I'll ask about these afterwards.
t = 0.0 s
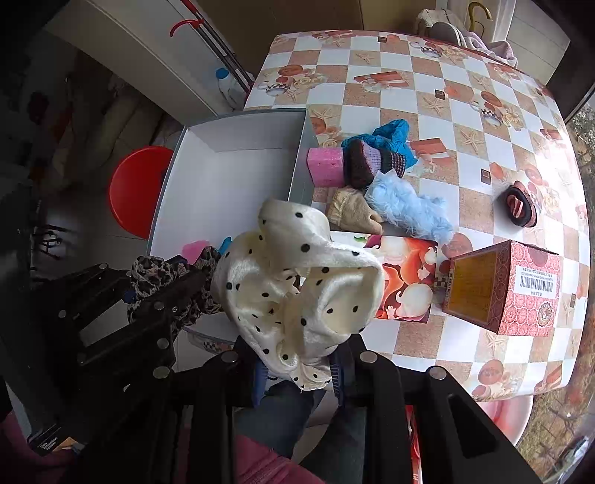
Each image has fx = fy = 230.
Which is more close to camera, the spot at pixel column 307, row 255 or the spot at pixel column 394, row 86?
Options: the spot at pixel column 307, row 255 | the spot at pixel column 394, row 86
the spot at pixel column 307, row 255

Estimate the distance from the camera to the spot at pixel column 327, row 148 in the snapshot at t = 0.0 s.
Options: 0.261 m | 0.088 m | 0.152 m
0.261 m

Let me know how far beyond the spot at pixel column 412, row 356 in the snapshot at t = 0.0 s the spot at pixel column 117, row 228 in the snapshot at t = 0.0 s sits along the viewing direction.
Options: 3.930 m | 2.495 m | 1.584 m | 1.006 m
1.006 m

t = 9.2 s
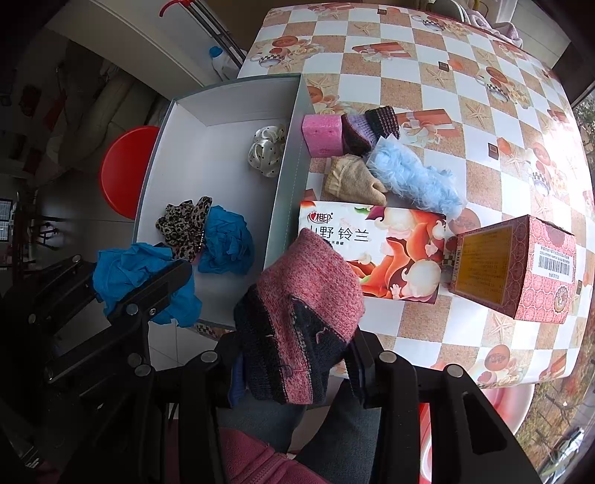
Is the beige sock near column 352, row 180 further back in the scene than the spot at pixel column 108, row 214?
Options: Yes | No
No

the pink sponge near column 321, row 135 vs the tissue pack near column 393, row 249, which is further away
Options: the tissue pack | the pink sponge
the pink sponge

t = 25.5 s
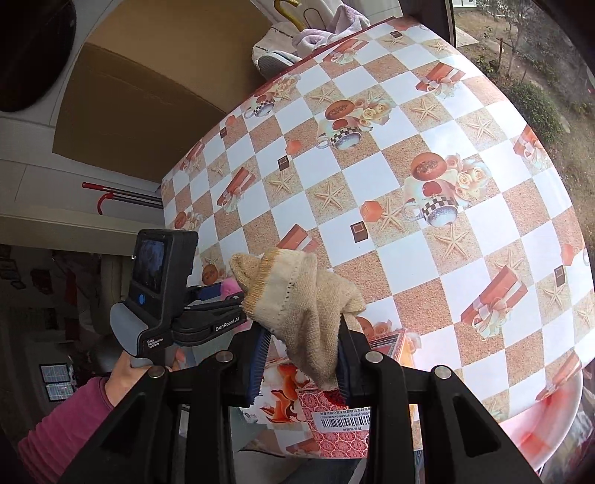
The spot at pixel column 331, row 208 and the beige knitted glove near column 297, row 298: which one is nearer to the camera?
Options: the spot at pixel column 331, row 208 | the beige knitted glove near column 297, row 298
the beige knitted glove near column 297, row 298

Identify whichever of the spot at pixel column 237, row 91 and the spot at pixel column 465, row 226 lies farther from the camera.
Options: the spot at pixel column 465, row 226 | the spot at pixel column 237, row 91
the spot at pixel column 237, row 91

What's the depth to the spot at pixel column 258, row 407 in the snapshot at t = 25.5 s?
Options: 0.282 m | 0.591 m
0.282 m

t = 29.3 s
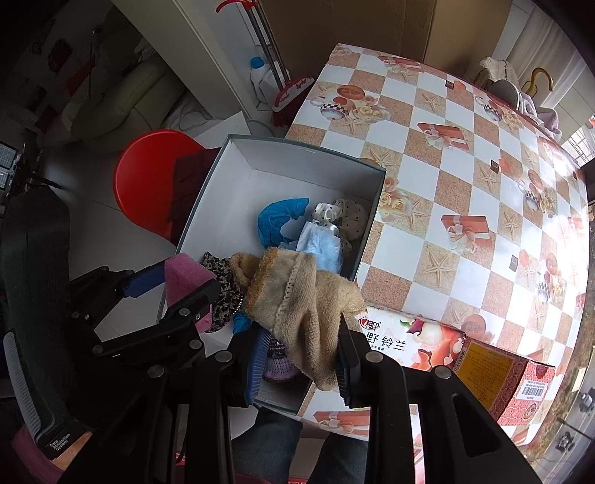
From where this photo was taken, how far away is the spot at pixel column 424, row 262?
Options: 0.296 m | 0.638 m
0.296 m

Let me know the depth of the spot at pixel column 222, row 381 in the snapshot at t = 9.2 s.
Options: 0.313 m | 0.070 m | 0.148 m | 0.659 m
0.070 m

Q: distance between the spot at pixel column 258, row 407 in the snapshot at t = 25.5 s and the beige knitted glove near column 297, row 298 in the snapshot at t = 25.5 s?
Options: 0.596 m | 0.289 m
0.289 m

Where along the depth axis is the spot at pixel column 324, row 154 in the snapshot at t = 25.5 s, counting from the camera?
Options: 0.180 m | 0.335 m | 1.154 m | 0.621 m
0.335 m

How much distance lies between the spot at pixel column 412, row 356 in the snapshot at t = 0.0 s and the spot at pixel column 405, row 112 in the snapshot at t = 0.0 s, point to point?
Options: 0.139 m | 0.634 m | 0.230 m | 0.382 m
0.382 m

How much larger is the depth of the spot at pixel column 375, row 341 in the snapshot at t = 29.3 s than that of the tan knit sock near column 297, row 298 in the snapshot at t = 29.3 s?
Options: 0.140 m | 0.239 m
0.140 m

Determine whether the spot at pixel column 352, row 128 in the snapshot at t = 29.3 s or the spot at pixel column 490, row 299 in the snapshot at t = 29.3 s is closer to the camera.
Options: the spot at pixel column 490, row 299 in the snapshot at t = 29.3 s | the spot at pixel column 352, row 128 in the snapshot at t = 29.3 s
the spot at pixel column 490, row 299 in the snapshot at t = 29.3 s

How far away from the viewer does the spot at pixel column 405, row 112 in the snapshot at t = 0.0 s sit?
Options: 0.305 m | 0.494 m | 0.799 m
0.305 m

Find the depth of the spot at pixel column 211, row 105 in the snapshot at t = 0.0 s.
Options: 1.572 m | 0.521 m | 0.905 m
0.905 m

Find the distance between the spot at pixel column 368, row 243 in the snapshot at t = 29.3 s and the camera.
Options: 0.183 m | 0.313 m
0.313 m

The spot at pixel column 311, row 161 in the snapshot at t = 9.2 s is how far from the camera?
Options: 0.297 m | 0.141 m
0.297 m

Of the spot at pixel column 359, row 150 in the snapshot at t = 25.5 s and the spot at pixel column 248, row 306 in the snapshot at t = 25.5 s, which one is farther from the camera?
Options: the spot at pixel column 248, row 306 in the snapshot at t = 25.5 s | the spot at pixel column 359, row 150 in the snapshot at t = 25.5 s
the spot at pixel column 359, row 150 in the snapshot at t = 25.5 s

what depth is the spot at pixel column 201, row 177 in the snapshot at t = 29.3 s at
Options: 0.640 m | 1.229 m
0.640 m

